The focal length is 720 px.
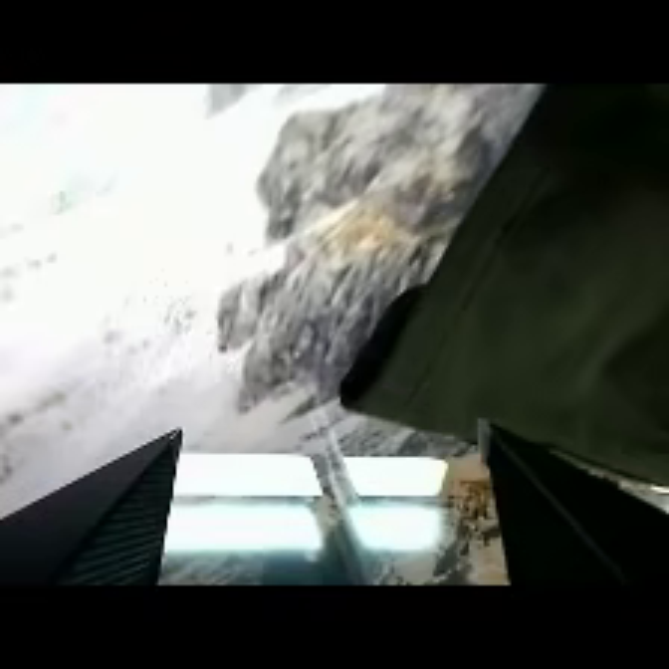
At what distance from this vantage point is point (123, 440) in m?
0.255

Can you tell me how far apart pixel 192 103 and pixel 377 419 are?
133 millimetres

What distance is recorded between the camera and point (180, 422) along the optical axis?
258 mm

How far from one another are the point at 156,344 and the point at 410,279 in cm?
9.3

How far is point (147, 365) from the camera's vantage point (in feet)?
0.809

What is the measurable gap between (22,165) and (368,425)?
0.152 meters

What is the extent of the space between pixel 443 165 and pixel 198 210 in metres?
0.084

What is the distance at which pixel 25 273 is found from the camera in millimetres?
224

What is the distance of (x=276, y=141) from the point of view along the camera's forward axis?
0.743 feet

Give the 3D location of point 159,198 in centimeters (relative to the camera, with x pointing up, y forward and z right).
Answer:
(4.6, 22.5, -4.8)

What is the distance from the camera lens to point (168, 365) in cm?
24.8

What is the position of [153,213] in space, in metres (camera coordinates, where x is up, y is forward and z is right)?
(0.042, 0.226, -0.050)

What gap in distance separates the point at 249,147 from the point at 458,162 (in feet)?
0.236

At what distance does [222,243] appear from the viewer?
0.236 m

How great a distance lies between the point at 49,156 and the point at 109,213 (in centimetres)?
2.3

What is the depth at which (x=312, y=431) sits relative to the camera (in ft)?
0.900

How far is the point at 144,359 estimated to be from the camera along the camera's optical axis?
0.805 feet

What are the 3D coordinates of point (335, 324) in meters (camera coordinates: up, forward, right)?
(0.008, 0.260, 0.009)
